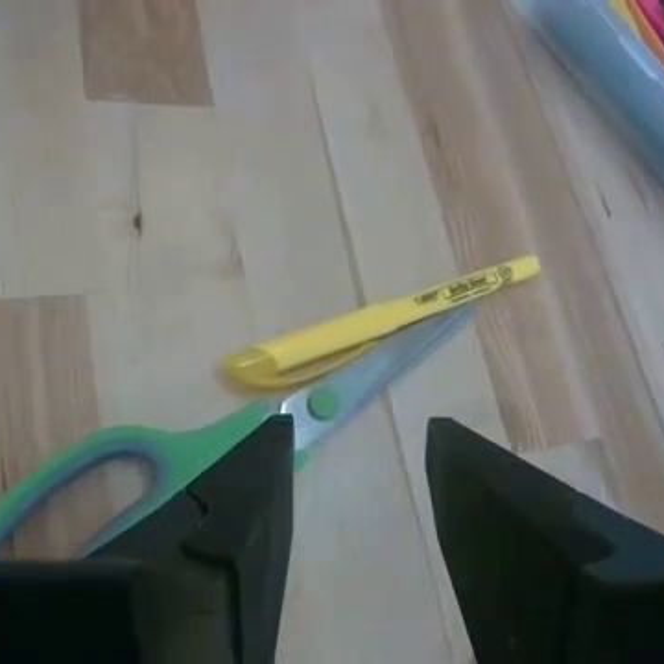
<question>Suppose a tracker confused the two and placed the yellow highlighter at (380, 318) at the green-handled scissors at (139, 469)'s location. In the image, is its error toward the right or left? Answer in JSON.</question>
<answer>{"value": "left"}</answer>
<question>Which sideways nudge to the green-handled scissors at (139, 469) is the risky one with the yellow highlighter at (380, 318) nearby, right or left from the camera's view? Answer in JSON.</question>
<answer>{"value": "right"}</answer>
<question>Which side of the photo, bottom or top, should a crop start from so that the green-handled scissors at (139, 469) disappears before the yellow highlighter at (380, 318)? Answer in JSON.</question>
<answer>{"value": "bottom"}</answer>
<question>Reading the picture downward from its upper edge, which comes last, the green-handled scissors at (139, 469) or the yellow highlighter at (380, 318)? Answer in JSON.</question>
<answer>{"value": "the green-handled scissors"}</answer>
